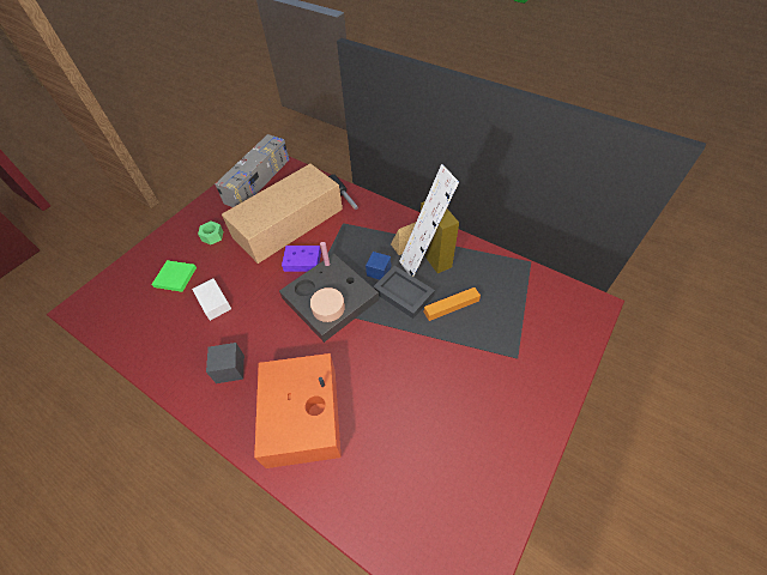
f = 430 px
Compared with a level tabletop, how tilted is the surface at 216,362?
0 degrees.

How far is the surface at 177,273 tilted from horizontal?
0 degrees.

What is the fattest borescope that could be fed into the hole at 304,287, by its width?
3 cm.

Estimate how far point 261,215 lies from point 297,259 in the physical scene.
10 cm.

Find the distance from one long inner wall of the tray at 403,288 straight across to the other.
4 cm.

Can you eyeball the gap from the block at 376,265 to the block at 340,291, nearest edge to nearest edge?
2 cm.

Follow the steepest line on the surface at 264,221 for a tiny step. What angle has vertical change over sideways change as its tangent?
1 degree.

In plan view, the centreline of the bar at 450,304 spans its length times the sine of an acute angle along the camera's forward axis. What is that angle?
24 degrees.

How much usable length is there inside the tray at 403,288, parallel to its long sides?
7 cm.

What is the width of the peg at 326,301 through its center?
5 cm.

